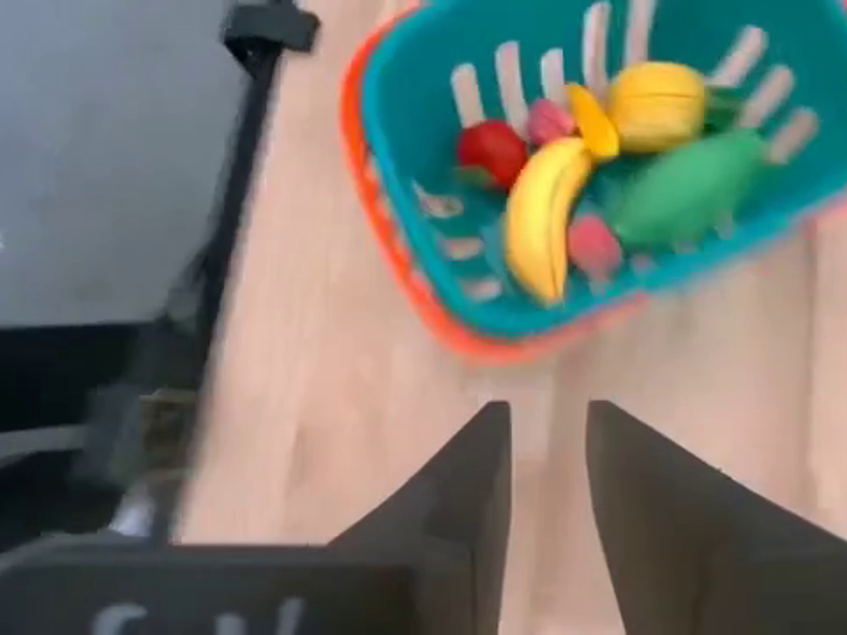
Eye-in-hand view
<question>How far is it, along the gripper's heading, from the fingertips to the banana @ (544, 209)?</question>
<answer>Approx. 20.5 centimetres.</answer>
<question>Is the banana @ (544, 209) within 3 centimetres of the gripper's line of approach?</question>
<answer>Yep</answer>
